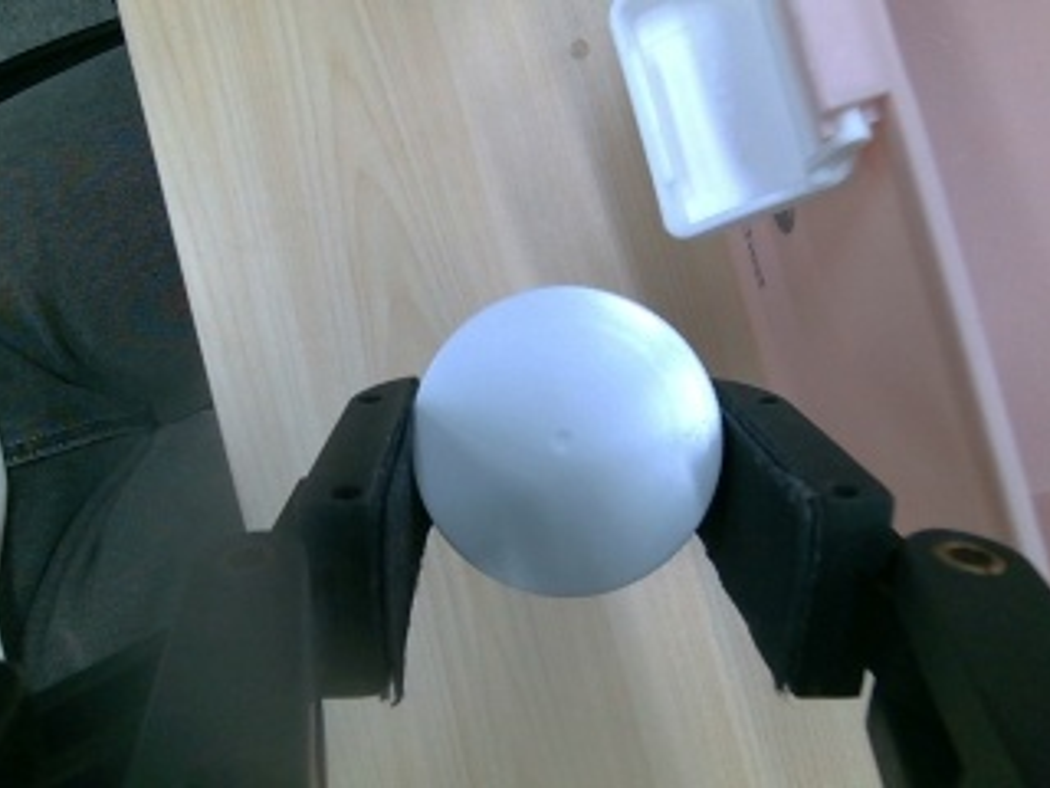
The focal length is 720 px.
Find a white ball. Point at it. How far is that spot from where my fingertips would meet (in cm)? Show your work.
Where the fingertips would meet: at (554, 435), depth ≈ 11.2 cm
White ball: at (569, 415), depth ≈ 8.2 cm
Forward = object depth - fingertip depth = 8.2 - 11.2 = -3.0 cm
Right of the fingertips ≈ -0.1 cm
Down from the fingertips ≈ -0.4 cm
Total distance = sqrt(forward^2 + right^2 + down^2) = sqrt((-3.0)^2 + (-0.1)^2 + (-0.4)^2) = 3.0 cm
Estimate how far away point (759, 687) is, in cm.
21.8
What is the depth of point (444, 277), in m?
0.234
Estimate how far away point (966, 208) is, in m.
0.212
